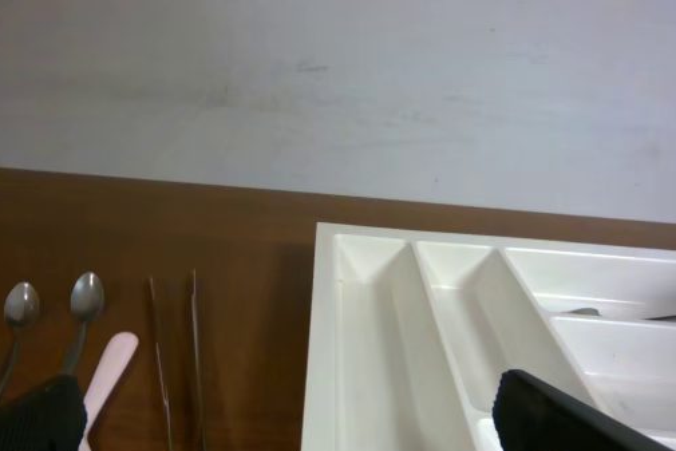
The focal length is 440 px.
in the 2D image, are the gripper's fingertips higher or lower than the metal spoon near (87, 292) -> Lower
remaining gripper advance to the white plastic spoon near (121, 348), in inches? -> 7.6 inches
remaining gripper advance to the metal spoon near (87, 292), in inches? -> 9.6 inches
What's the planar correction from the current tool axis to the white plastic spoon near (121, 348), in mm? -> 133 millimeters to the left; 149 millimeters down
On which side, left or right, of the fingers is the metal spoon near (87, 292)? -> Left
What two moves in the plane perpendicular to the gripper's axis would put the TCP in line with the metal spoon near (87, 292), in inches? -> 7.0 inches to the left; 5.1 inches down
